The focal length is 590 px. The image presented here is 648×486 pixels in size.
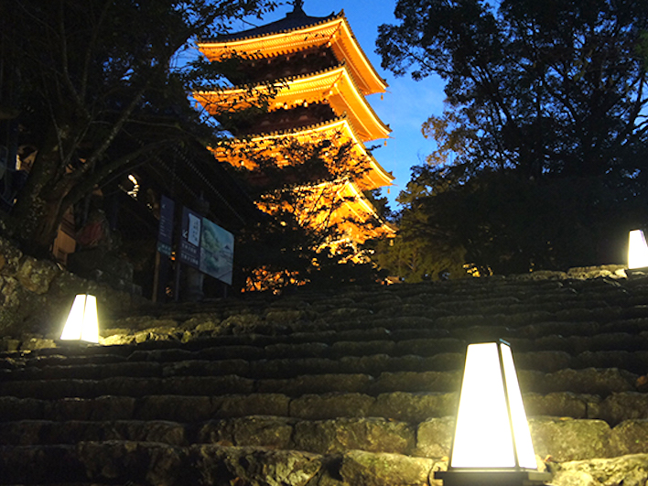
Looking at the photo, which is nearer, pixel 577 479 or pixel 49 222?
pixel 577 479

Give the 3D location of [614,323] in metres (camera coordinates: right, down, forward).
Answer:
(2.38, 0.66, 4.74)

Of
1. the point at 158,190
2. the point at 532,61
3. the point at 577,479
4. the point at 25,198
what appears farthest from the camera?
the point at 532,61

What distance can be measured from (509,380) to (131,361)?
413 centimetres

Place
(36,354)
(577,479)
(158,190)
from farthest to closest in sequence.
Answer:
(158,190)
(36,354)
(577,479)

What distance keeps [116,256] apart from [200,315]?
2.59 meters

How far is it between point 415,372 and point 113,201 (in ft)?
29.4

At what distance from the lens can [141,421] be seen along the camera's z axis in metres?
3.76

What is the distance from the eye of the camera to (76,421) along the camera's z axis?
13.0 feet

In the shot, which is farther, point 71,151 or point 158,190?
point 158,190

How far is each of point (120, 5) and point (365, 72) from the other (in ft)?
61.0

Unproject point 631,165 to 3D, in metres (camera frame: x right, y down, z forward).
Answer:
(8.78, -2.22, 16.53)

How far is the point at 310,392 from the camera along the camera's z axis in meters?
4.05

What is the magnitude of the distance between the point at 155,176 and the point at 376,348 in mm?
8041

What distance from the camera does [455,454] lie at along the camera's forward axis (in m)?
2.15

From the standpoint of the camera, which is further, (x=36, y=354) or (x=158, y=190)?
(x=158, y=190)

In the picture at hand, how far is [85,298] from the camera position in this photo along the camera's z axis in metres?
6.27

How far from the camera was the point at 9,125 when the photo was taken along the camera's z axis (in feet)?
29.8

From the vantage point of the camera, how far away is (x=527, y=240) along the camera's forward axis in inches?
586

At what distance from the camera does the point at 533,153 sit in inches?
723

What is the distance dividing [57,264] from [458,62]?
1492cm

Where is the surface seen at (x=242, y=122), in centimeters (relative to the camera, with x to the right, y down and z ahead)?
(-326, -482, 2343)

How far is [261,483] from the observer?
2.93 meters
